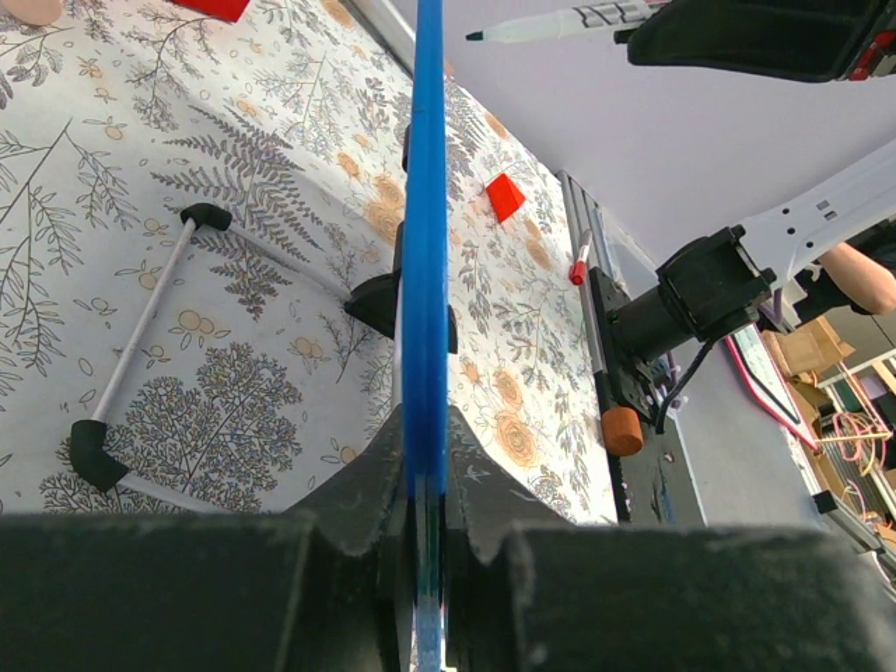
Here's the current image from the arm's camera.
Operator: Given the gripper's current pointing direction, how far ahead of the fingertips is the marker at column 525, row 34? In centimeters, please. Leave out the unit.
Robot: 15.7
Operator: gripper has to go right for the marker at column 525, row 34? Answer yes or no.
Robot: Yes
